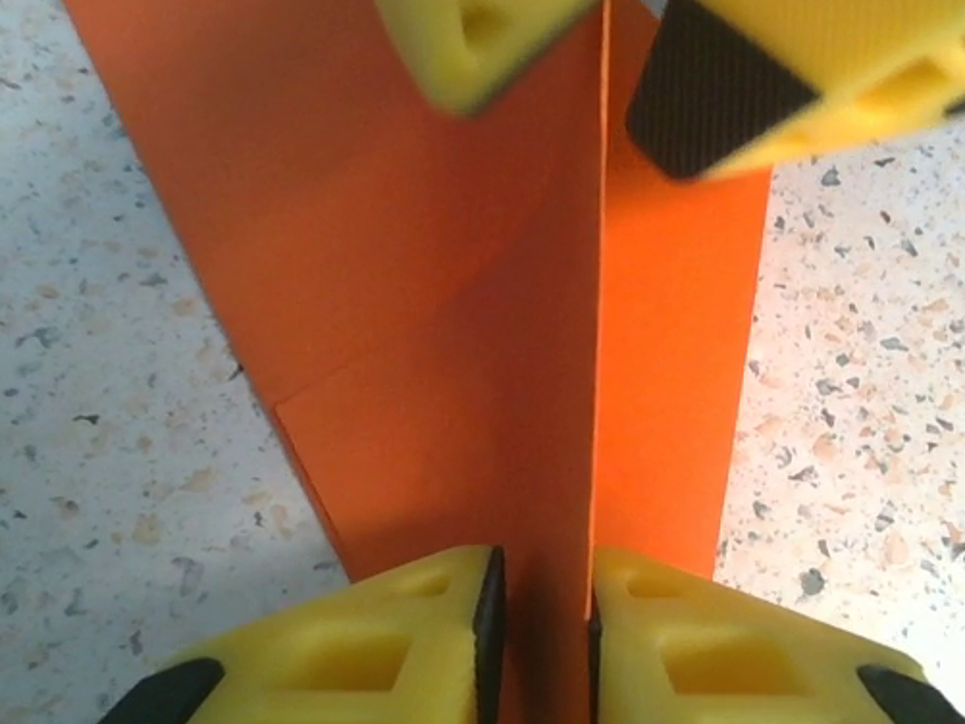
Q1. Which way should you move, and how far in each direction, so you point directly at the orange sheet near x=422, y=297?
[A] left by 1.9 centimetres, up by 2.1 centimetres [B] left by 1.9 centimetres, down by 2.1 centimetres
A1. [A]

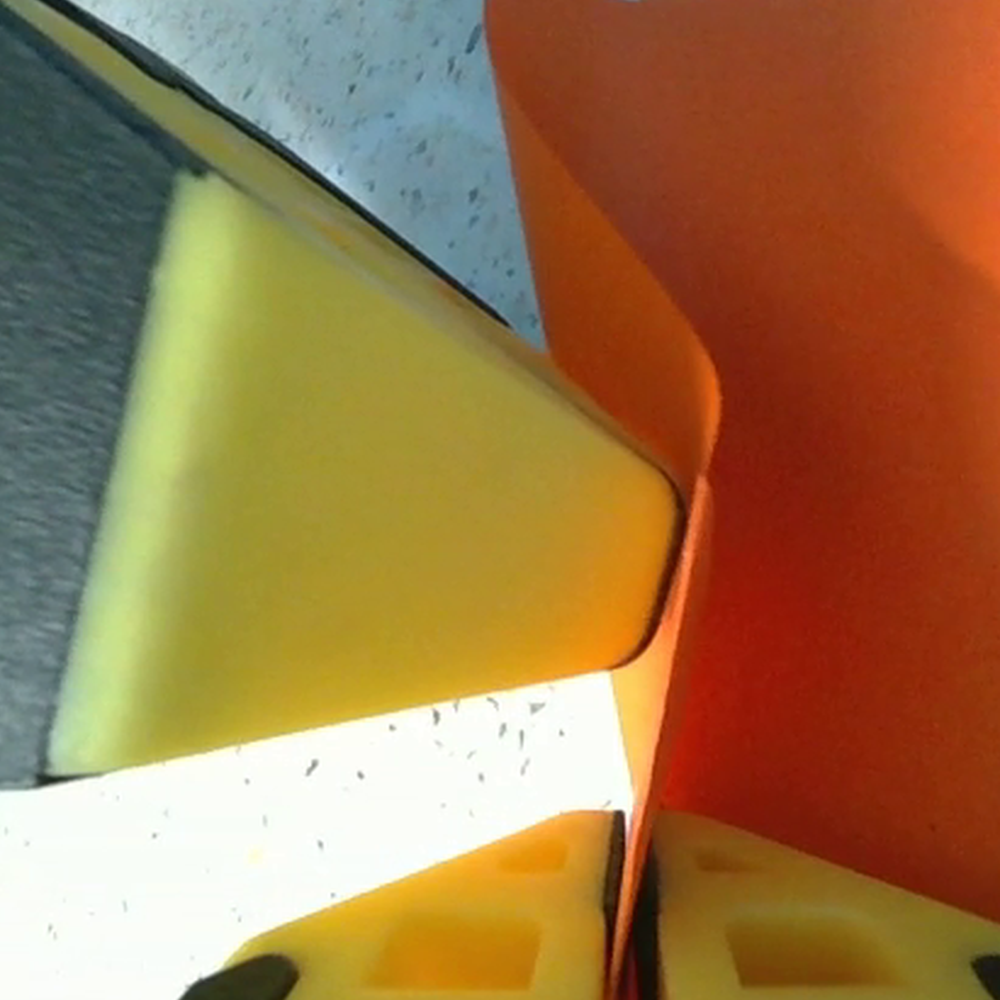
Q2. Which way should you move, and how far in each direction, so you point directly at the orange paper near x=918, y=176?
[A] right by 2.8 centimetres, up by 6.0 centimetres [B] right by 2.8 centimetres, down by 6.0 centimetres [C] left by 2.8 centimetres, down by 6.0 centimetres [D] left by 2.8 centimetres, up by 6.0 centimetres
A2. [A]

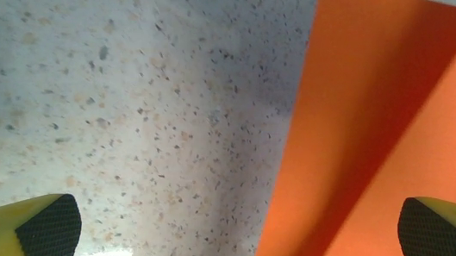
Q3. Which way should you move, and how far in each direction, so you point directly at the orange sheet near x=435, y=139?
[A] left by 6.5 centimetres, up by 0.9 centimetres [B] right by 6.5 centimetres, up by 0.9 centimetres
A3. [B]

